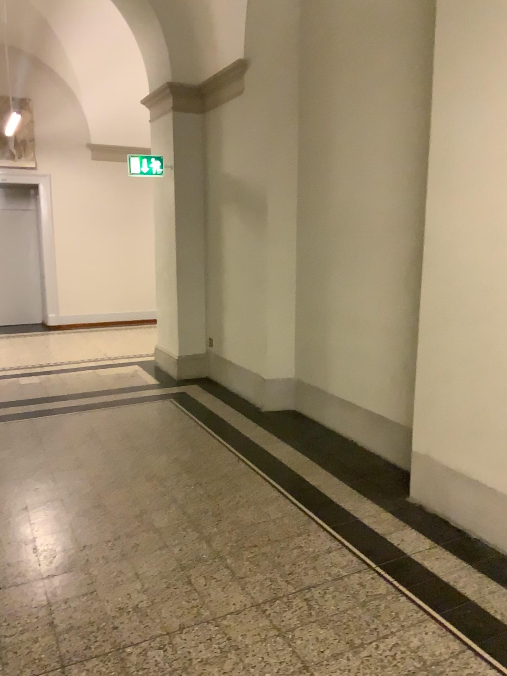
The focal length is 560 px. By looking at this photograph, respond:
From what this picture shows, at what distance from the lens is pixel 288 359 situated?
4969mm

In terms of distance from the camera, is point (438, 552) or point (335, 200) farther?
point (335, 200)

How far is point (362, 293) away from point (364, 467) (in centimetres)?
123

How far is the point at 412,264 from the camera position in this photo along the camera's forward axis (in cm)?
362

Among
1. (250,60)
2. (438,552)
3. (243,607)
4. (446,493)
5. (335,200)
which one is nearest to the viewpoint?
(243,607)

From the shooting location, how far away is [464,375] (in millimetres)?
2941

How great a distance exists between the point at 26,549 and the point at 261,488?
4.52ft

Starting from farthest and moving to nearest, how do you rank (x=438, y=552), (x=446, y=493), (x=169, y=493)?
(x=169, y=493)
(x=446, y=493)
(x=438, y=552)

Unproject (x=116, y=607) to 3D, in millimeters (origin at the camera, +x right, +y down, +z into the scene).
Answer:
(-577, 1172, 2379)

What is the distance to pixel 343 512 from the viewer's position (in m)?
3.19

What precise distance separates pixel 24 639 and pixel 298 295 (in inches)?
131

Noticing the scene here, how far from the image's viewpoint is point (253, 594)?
2473 millimetres

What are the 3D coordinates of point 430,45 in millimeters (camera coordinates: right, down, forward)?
(1044, -1675, 3293)

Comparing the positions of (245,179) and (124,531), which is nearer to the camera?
(124,531)

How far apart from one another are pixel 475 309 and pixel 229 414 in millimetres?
2593

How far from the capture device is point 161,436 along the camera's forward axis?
4391 mm

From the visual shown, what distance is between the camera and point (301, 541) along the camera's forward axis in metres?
2.89

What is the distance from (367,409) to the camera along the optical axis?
162 inches

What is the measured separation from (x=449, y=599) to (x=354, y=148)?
2.94m

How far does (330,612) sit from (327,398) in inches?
92.3

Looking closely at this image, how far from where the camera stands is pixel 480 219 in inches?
108

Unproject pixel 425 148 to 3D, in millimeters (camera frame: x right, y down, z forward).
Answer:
(995, -1052, 3234)

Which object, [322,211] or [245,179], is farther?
[245,179]
